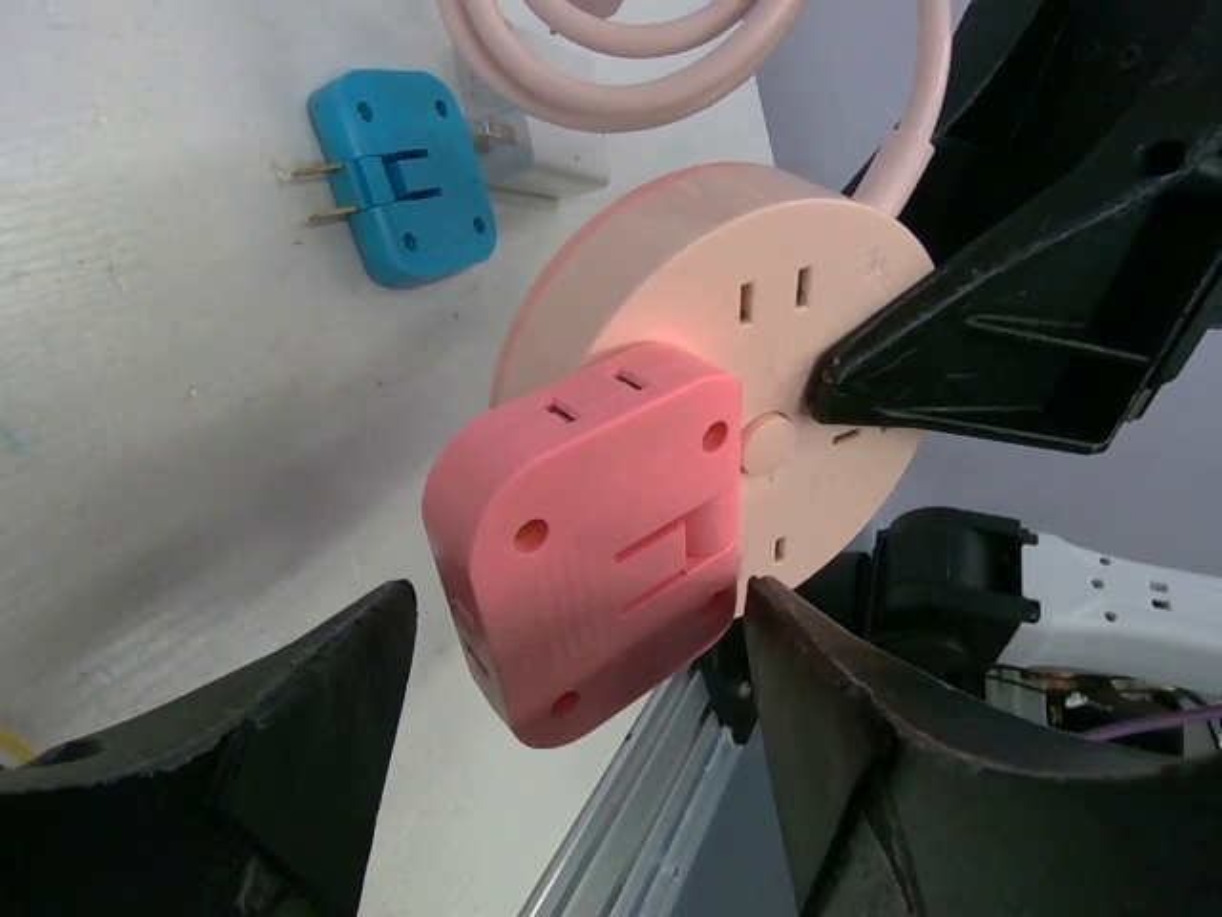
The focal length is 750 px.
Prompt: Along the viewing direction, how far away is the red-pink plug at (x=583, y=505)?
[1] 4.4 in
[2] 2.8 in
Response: 1

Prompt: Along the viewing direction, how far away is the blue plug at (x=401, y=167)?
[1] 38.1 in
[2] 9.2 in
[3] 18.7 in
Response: 2

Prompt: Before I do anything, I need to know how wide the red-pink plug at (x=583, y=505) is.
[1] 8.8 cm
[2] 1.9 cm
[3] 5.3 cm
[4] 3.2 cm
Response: 3

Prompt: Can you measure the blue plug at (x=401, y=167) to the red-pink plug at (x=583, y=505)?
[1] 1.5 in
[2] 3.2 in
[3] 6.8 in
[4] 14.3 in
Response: 3

